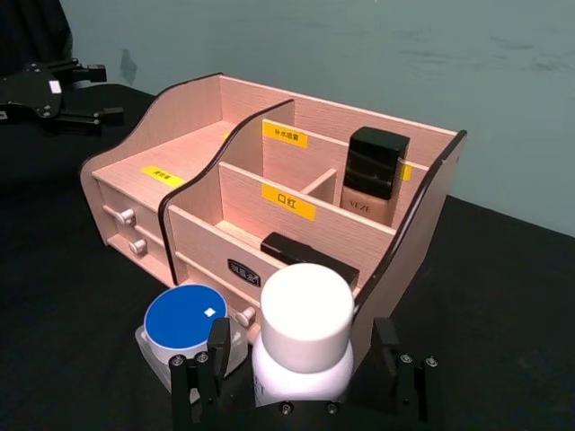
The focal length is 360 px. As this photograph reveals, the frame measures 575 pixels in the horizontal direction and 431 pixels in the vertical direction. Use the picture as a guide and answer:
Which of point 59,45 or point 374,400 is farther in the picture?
point 59,45

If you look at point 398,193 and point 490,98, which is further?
point 490,98

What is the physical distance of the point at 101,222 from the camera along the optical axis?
13.86 inches

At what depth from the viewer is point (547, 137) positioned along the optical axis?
0.38m

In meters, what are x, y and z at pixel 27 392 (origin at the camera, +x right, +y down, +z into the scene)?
(-0.177, 0.122, 0.241)

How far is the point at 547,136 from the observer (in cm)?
37.6

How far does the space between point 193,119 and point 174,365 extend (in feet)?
1.05

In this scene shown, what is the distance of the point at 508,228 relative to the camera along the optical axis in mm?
398

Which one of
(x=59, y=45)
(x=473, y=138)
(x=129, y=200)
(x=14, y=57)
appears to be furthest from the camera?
(x=59, y=45)

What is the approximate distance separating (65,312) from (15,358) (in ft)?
0.15

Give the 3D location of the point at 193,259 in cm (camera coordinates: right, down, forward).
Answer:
(-7.4, 3.6, 28.4)

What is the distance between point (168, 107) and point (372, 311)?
0.29m

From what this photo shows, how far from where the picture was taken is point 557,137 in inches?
14.64

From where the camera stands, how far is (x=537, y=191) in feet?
1.33

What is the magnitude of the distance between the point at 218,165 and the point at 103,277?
0.507 ft

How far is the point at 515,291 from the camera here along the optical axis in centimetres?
32.4

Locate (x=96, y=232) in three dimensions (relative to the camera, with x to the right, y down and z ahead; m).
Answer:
(-0.206, 0.018, 0.384)

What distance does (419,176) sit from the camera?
26.0 centimetres

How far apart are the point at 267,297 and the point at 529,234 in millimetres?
380

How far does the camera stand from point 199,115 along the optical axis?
405 mm

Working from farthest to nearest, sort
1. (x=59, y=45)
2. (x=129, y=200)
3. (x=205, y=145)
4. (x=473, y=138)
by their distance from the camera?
(x=59, y=45)
(x=473, y=138)
(x=205, y=145)
(x=129, y=200)

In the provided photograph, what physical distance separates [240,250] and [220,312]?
0.04 m

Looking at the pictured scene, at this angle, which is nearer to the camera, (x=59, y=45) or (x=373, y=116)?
(x=373, y=116)
